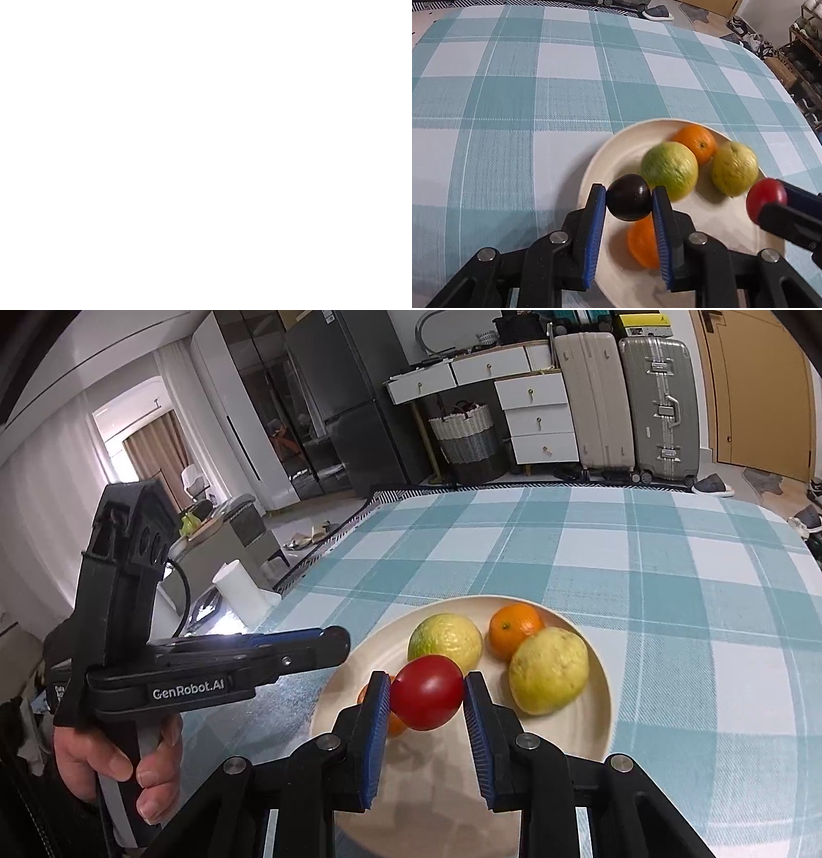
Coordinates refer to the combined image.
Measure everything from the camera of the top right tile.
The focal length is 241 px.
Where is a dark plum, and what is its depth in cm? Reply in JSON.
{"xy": [629, 202], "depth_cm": 12.0}
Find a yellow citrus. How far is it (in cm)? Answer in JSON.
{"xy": [735, 168], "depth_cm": 19.2}
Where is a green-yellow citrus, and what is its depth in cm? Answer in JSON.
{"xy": [668, 170], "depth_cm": 16.6}
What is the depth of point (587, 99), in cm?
25.1
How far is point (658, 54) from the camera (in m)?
0.357
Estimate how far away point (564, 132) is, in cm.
21.6
